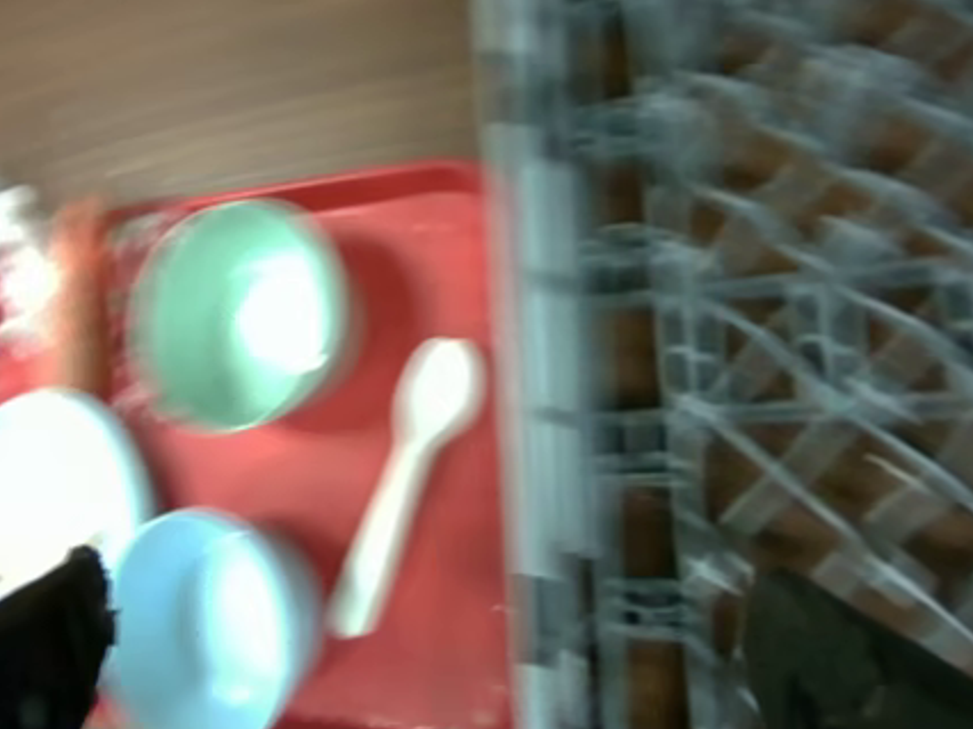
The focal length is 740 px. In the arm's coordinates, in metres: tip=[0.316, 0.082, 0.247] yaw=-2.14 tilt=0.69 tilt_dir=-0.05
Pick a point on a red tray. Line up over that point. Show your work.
Red tray: pixel (409, 682)
Spot straight below the gripper: (646, 490)
Error right in the image ≈ -0.115 m
Error up in the image ≈ -0.095 m
Image right, in the arm's axes = (cos(yaw), sin(yaw)) = (cos(-2.14), sin(-2.14)) = (-0.539, -0.842)
Image up, in the arm's axes = (-sin(yaw), cos(yaw)) = (0.842, -0.539)
Move = error right × image right + error up × image up = -0.115 × (-0.539, -0.842) + (-0.095) × (0.842, -0.539) = (-0.018, 0.148) m
Target = tip + move = (0.316, 0.082) + (-0.018, 0.148) = (0.298, 0.230) m
Length of the move = √((-0.018)² + 0.148²) = 0.149 m
Lined up to begin with (within 0.02 m)? 0.149 ≥ 0.02, so no
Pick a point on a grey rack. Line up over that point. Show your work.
Grey rack: pixel (825, 110)
Spot straight below the gripper: (646, 490)
Error right in the image ≈ 0.081 m
Error up in the image ≈ 0.160 m
Image right, in the arm's axes = (cos(yaw), sin(yaw)) = (cos(-2.14), sin(-2.14)) = (-0.539, -0.842)
Image up, in the arm's axes = (-sin(yaw), cos(yaw)) = (0.842, -0.539)
Move = error right × image right + error up × image up = 0.081 × (-0.539, -0.842) + 0.160 × (0.842, -0.539) = (0.091, -0.154) m
Target = tip + move = (0.316, 0.082) + (0.091, -0.154) = (0.407, -0.072) m
Length of the move = √(0.091² + (-0.154)²) = 0.179 m
Lined up to begin with (within 0.02 m)? 0.179 ≥ 0.02, so no
